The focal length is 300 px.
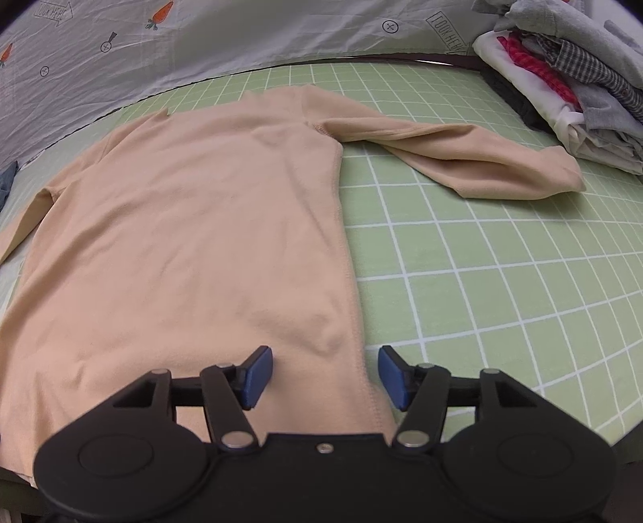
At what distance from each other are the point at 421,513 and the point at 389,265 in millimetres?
172

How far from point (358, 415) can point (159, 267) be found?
0.17 m

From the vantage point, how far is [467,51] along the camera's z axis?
434mm

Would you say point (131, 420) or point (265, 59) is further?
point (265, 59)

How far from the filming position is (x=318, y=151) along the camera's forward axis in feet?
0.81

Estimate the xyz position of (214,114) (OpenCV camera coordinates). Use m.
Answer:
(-0.153, -0.220, 0.335)

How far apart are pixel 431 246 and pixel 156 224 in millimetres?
224

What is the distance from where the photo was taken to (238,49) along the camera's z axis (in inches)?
17.17

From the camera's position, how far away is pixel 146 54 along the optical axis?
15.45 inches

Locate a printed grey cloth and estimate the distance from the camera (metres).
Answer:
(201, 44), 0.410 metres

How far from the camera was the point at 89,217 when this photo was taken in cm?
23.5

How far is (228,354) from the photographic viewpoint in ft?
0.53

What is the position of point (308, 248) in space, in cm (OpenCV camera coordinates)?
(-1.4, -2.1, 20.8)

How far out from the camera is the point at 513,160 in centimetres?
21.5

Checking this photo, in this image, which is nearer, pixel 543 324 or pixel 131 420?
pixel 131 420

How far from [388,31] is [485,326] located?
0.54 meters

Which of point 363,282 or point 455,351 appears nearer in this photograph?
point 455,351

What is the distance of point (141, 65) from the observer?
1.340ft
